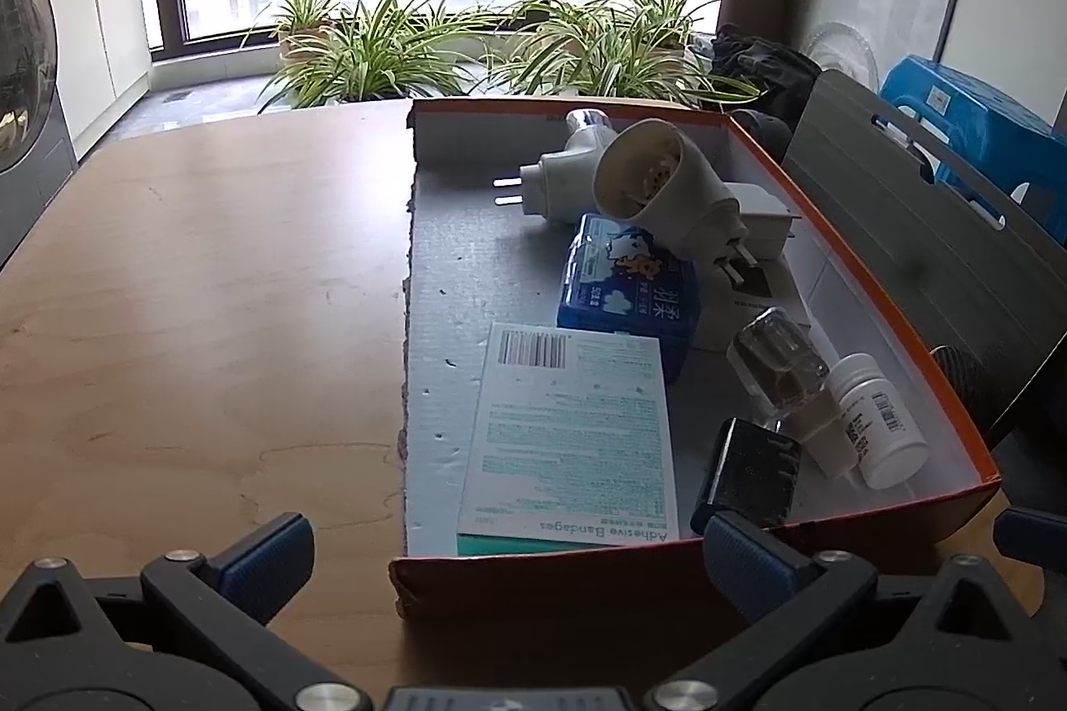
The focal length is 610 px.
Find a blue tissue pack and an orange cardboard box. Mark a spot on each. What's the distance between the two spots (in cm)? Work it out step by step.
Blue tissue pack: pixel (632, 287), depth ≈ 25.4 cm
Orange cardboard box: pixel (555, 585), depth ≈ 16.9 cm
Difference across the image ≈ 10.6 cm
Depth difference = 25.4 − 16.9 = 8.5 cm
Straight-line distance = √(difference across the image² + depth difference²) = √(10.6² + 8.5²) = 13.6 cm
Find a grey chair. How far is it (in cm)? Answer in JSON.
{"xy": [920, 214], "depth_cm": 63.6}
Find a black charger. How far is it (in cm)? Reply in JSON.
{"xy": [748, 475], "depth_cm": 20.3}
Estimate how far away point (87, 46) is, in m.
1.104
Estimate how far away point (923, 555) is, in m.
0.201
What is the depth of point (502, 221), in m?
0.344
